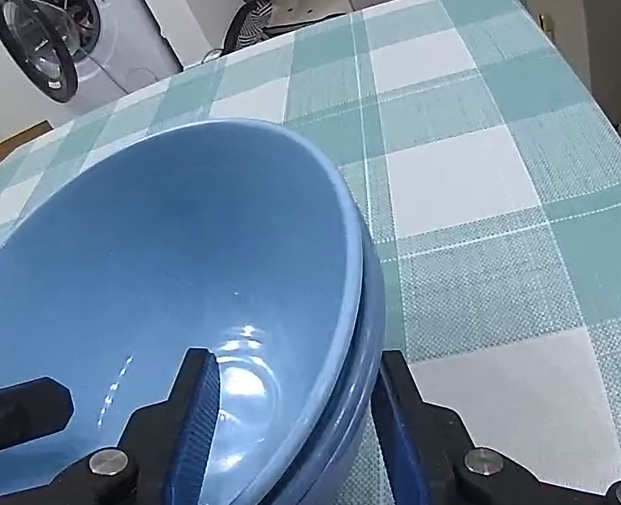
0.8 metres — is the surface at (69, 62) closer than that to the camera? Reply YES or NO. NO.
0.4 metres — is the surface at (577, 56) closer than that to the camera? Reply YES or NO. NO.
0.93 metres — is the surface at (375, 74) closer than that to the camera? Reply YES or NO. YES.
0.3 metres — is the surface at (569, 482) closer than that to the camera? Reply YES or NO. YES.
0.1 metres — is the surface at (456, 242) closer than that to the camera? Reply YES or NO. NO.
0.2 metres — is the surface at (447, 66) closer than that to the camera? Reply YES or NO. NO.
